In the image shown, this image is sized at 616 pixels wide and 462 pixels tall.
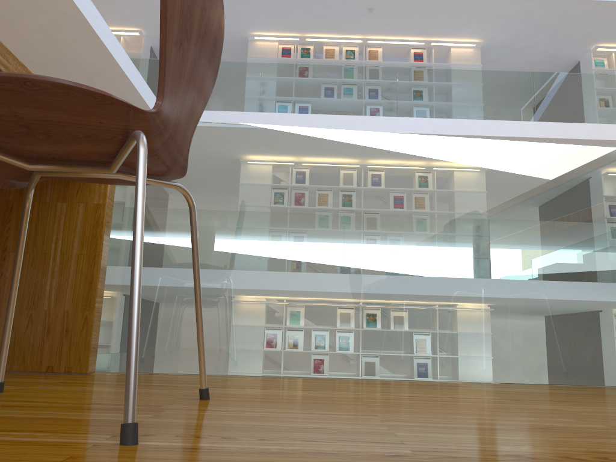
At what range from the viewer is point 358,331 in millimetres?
1576

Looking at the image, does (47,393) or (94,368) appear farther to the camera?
(94,368)

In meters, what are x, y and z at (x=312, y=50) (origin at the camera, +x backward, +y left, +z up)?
(-8.39, -0.07, 2.83)

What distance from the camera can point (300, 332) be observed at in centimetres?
156

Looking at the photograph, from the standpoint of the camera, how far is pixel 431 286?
1.62 m

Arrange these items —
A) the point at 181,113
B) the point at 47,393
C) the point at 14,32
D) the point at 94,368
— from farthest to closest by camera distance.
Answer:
the point at 14,32 > the point at 94,368 > the point at 47,393 > the point at 181,113

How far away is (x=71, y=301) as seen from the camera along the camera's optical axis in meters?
1.41

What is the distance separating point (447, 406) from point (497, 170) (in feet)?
3.26

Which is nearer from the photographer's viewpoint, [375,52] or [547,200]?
[547,200]

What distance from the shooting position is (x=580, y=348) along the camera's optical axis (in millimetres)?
1624

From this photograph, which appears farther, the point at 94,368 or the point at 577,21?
the point at 577,21

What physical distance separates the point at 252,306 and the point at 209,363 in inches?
7.9

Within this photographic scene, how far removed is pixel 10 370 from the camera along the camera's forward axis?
1.38 m

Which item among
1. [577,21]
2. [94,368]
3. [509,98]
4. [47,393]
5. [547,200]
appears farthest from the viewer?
[577,21]

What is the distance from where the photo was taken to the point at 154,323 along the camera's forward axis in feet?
5.02

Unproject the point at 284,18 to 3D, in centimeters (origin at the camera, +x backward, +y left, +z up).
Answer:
(-789, 35, 314)

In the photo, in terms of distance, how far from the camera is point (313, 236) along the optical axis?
5.32 ft

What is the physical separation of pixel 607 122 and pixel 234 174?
6910mm

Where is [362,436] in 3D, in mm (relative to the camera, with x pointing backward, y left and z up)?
(-616, -63, -237)

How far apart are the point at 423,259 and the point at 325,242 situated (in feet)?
1.00

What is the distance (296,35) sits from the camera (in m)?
8.27

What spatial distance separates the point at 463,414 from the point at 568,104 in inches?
285

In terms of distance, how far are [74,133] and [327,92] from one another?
261 inches
